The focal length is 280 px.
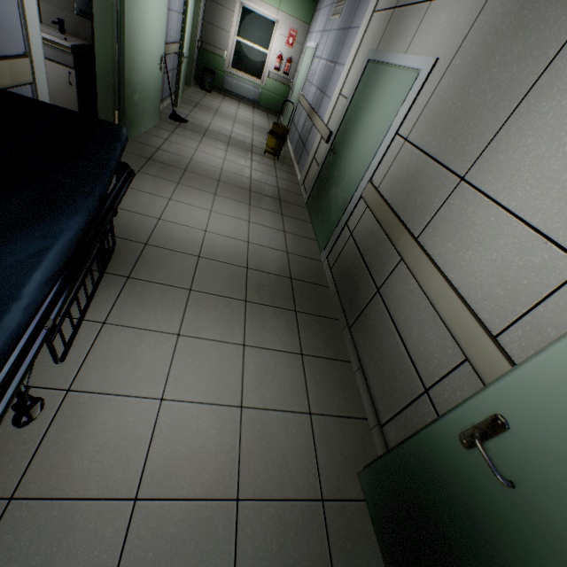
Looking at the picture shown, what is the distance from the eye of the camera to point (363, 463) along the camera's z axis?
1.89 meters

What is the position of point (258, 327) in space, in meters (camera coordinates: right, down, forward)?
(-0.22, 0.38, 2.45)

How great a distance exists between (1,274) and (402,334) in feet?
7.17

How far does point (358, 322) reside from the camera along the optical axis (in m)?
2.60

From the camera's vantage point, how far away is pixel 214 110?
7.57 m

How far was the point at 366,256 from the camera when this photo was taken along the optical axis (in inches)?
107

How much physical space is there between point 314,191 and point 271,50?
7198mm

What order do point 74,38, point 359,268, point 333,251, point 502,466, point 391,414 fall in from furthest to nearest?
point 74,38, point 333,251, point 359,268, point 391,414, point 502,466

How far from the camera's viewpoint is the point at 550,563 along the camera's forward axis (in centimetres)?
90

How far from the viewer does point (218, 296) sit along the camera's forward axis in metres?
2.55

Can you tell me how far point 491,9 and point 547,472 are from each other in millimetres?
2697

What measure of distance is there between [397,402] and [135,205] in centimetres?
317

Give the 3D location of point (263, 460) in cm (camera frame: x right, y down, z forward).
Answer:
(-12, 105, 169)

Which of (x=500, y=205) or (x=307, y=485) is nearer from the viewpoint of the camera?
(x=500, y=205)

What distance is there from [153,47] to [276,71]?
20.6 ft

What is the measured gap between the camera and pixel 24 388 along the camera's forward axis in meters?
1.28

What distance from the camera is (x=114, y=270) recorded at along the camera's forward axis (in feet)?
7.73

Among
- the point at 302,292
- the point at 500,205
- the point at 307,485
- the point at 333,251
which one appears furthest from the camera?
the point at 333,251

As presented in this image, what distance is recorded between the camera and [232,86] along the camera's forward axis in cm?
923

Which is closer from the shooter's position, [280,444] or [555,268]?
[555,268]

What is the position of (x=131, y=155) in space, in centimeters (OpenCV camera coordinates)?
(-214, -180, 399)

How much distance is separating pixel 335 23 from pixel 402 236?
603cm

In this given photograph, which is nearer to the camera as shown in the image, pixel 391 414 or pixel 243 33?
pixel 391 414
